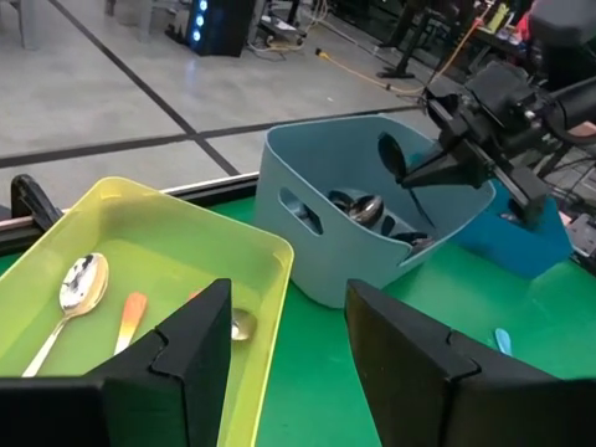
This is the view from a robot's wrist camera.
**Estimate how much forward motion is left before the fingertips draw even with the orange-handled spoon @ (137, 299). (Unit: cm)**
~20.6 centimeters.

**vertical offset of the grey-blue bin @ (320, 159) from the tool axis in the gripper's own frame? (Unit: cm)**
Down by 3.9 centimeters.

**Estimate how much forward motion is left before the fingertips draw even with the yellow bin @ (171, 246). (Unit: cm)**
~26.5 centimeters.

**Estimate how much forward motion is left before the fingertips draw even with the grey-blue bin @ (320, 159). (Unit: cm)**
~41.8 centimeters.

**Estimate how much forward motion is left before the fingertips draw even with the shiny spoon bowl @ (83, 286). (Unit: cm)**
~19.3 centimeters.

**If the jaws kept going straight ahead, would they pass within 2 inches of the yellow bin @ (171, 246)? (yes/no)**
No.

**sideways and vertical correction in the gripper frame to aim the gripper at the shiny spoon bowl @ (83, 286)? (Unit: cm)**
Left by 14.8 centimeters; down by 10.1 centimeters.

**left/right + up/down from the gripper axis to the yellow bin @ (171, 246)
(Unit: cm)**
Left by 8.9 centimeters; down by 9.6 centimeters.

